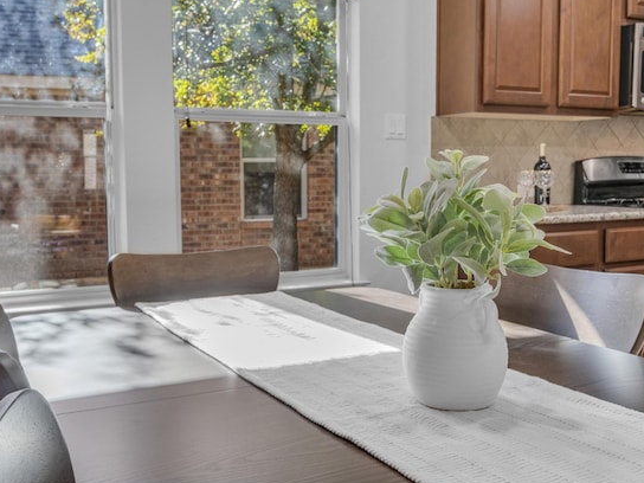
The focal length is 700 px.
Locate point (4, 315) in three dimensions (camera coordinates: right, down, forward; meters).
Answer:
(-0.50, 0.12, 1.10)

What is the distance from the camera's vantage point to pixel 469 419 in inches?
32.8

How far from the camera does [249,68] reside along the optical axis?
9.49ft

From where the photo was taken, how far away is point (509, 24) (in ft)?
10.5

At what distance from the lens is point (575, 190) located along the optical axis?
393 cm

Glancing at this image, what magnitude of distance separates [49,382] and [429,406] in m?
0.54

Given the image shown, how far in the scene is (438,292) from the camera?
2.88ft

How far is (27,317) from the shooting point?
147cm

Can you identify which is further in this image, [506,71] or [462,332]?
[506,71]

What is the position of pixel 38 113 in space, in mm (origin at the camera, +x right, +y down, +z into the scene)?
(-1030, -467, 2528)

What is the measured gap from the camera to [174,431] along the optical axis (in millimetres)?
804

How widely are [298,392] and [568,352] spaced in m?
0.49

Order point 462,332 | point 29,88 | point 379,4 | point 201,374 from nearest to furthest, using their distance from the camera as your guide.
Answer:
1. point 462,332
2. point 201,374
3. point 29,88
4. point 379,4

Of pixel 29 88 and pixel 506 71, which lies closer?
pixel 29 88

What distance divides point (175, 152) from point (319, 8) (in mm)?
918

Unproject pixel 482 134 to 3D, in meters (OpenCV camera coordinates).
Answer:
(0.82, -0.55, 3.61)

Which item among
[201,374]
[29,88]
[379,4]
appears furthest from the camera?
[379,4]

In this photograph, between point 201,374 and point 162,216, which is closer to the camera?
point 201,374

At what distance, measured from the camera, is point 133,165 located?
8.66ft

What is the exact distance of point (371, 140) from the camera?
10.1ft

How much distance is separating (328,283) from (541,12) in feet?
5.33

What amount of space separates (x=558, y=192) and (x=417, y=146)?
1110 millimetres

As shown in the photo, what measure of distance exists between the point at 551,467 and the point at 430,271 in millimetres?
298
